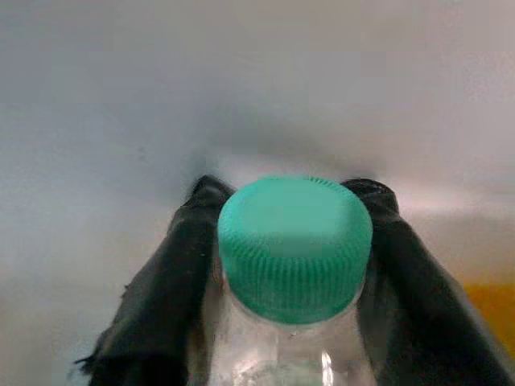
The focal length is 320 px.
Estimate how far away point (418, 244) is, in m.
0.065
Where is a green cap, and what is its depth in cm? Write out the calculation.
Location: (293, 242)
Opposite edges: (219, 251), (369, 251)
Apparent size = 369 − 219 = 150 px
True size ≈ 3.1 cm
Depth = focal length × true size / apparent size = 320 × 3.1 / 150 = 6.6 cm
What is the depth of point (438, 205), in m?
0.100
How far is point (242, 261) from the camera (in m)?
0.065
